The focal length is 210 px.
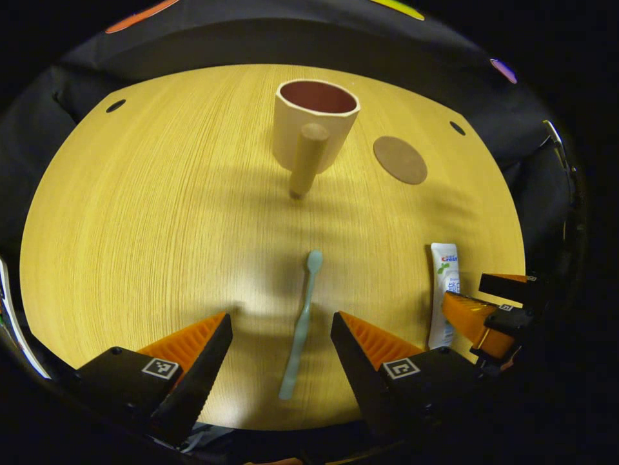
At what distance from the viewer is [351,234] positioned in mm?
206

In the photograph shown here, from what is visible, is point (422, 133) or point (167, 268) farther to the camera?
point (422, 133)

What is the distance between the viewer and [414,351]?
3.47 inches

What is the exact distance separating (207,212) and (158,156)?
121 millimetres

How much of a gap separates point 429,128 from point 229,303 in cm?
47.6

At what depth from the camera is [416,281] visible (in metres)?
0.207

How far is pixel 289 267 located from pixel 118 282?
0.187 metres

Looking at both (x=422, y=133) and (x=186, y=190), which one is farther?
(x=422, y=133)

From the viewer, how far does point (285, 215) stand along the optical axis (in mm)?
199

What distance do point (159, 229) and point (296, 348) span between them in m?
0.186

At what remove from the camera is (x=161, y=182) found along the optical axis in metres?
0.182

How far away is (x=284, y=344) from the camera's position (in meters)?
0.162

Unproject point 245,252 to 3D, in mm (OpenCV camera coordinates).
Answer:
(-58, 21, 180)

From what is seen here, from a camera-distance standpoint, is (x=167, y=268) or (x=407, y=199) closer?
(x=167, y=268)

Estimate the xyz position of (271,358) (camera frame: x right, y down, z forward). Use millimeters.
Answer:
(-32, 132, 155)

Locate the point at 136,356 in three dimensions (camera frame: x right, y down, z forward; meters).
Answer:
(-0.081, 0.069, 0.055)

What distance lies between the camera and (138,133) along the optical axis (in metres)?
0.193

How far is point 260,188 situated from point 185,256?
10.8cm

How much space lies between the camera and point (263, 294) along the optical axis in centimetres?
17.2

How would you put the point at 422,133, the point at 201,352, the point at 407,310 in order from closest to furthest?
the point at 201,352
the point at 407,310
the point at 422,133

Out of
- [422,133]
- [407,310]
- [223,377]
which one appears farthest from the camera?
[422,133]

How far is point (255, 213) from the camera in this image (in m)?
0.193

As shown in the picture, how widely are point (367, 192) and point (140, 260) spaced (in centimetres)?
26.0
